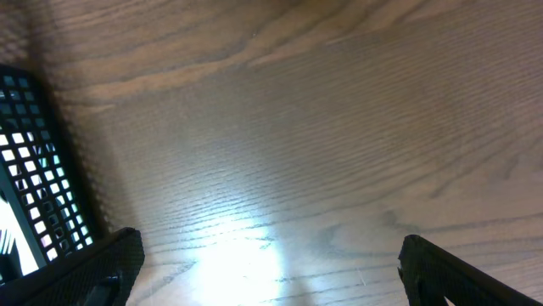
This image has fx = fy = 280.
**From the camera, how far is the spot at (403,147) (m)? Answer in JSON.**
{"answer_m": 0.278}

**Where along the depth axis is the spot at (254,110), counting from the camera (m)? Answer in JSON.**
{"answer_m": 0.272}

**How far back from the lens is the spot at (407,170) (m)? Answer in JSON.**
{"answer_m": 0.282}

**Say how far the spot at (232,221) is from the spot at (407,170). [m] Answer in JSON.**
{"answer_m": 0.189}

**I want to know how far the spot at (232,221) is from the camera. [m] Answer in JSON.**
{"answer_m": 0.291}

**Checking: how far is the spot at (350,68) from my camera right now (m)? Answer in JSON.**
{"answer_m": 0.266}

